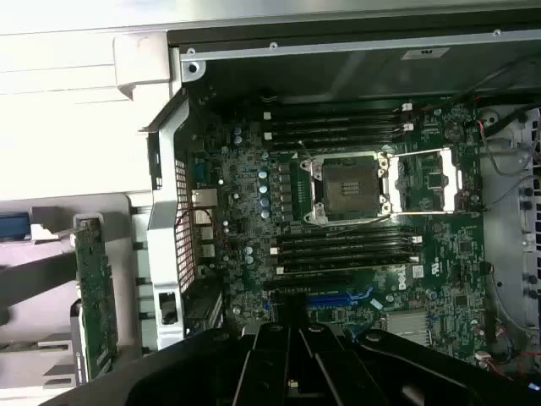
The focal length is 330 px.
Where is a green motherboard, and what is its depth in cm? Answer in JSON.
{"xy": [355, 212], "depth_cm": 35.1}
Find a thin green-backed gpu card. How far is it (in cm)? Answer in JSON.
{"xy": [95, 296], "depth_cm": 31.0}
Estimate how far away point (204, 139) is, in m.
0.347
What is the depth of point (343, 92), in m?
0.324
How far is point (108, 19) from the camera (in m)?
0.358
